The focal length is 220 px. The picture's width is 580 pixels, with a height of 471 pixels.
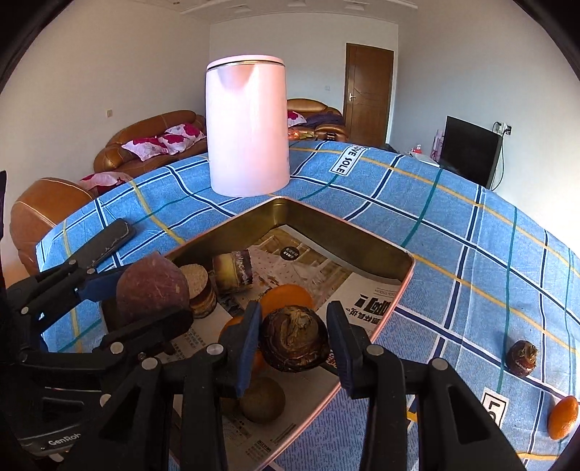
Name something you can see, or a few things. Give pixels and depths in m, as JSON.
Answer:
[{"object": "television", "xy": [469, 150], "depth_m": 1.124}]

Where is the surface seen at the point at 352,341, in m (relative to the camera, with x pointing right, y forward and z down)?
(0.024, 0.083, 0.037)

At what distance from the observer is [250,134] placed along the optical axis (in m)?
0.28

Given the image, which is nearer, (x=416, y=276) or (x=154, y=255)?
(x=154, y=255)

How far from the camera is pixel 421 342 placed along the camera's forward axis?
143 millimetres

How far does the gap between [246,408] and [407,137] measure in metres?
3.69

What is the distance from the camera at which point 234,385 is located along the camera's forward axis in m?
0.06

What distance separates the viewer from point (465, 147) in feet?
3.84

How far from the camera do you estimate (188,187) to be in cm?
35.2

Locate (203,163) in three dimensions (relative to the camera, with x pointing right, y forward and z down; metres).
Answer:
(-0.173, 0.388, -0.168)

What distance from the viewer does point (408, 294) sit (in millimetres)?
182

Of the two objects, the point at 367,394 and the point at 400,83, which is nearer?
the point at 367,394

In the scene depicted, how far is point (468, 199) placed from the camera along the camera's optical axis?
0.26 m

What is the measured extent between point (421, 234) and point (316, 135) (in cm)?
296.9

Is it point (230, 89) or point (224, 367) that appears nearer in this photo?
point (224, 367)

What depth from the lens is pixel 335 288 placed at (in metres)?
0.19

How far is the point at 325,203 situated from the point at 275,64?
0.22m

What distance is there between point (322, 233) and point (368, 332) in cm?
10.5
